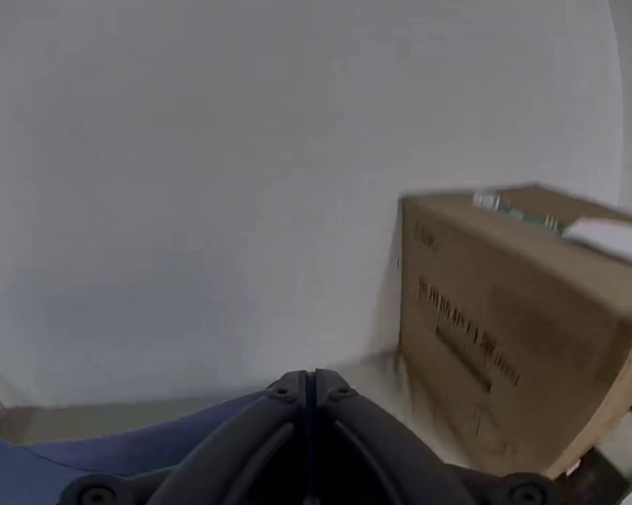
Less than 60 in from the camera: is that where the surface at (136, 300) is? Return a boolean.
True
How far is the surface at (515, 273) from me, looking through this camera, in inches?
Approx. 16.1 in
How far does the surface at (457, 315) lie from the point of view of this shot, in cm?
Approx. 58.5 cm
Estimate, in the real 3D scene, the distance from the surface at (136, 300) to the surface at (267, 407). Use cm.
Approx. 72.2 cm
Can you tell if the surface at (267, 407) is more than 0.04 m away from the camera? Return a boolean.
True
